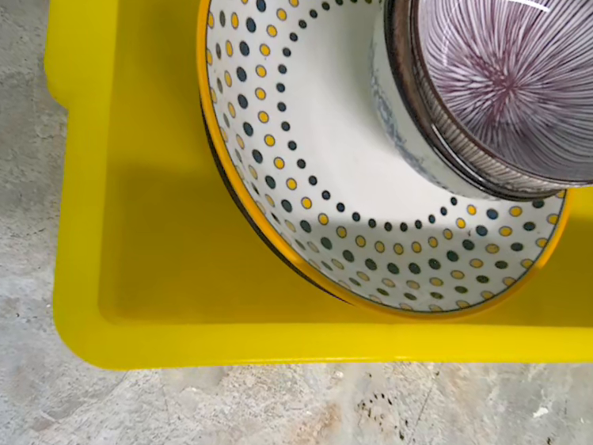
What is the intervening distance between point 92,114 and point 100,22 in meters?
0.029

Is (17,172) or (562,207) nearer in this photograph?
(17,172)

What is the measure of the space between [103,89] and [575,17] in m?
0.201

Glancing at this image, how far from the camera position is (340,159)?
0.257 metres

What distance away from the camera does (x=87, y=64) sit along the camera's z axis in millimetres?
167

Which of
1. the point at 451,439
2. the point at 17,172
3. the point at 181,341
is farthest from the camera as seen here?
the point at 451,439

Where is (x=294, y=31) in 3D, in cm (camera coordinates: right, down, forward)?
(-0.1, -8.6, 26.2)

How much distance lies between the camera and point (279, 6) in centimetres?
26.0

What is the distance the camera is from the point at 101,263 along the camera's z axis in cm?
15.8

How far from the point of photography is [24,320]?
9.25 inches

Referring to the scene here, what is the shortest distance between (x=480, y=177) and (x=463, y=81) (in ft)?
0.172

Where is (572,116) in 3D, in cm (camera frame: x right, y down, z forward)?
(12.3, -4.4, 23.7)

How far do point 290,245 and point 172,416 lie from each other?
3.92 inches

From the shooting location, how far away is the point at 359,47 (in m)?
0.273

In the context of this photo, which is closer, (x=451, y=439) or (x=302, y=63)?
(x=302, y=63)

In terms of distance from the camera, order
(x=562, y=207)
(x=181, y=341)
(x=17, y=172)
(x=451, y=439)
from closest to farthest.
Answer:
(x=181, y=341) → (x=17, y=172) → (x=562, y=207) → (x=451, y=439)

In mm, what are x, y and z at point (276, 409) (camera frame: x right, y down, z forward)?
(-10, 87, 263)

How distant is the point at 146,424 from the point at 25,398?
2.04 inches

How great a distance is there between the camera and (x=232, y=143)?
0.715 feet

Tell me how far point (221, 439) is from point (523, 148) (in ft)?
0.612

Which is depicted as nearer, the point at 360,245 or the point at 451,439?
the point at 360,245

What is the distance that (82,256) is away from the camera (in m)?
0.156

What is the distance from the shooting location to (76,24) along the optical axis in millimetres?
168
